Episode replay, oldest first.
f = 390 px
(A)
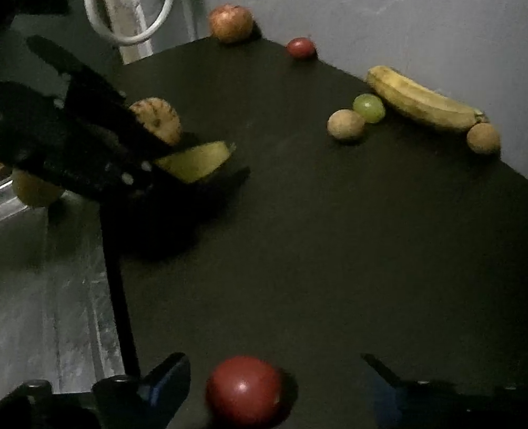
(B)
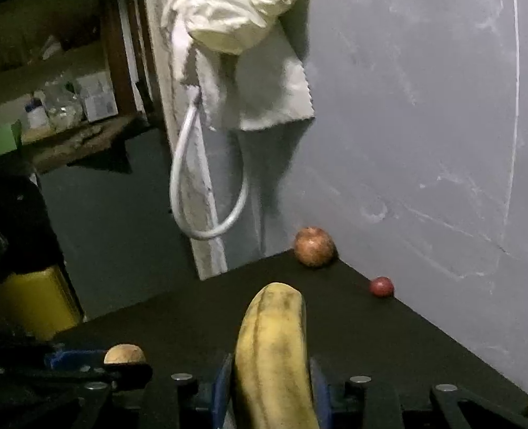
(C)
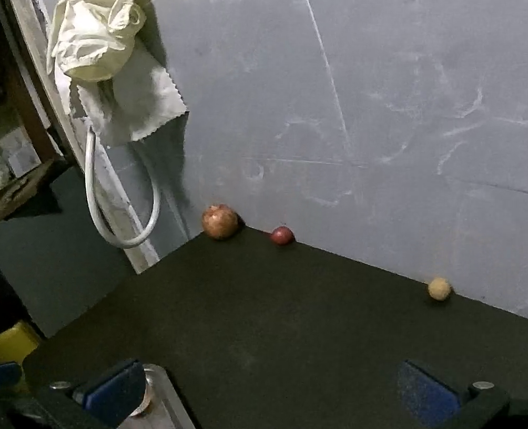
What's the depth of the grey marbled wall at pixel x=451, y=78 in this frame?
Approximately 305 millimeters.
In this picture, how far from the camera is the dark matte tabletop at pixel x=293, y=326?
Approximately 458 millimeters.
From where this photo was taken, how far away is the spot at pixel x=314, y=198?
Approximately 543 millimeters.
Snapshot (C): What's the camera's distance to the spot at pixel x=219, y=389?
Approximately 400 millimeters.
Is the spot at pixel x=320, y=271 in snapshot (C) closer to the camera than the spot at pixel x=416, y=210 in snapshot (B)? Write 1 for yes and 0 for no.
0
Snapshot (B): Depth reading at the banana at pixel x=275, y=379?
Approximately 116 millimeters.
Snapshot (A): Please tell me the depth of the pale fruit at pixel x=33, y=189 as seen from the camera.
Approximately 268 millimeters.
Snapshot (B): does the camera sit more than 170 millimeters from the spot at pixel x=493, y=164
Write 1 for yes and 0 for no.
1
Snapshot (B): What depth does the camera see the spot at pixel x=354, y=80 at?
Approximately 490 millimeters.
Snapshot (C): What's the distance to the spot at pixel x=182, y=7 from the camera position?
Approximately 527 millimeters.
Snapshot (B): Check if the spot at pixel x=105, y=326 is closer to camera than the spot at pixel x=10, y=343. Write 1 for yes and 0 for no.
0
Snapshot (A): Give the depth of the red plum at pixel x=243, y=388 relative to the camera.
Approximately 149 millimeters.
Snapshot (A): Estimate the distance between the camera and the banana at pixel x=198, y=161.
Approximately 257 millimeters.
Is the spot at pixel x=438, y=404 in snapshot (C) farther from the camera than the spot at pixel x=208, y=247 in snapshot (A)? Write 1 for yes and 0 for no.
0
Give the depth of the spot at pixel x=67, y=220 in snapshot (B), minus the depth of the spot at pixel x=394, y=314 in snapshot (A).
893 millimeters.
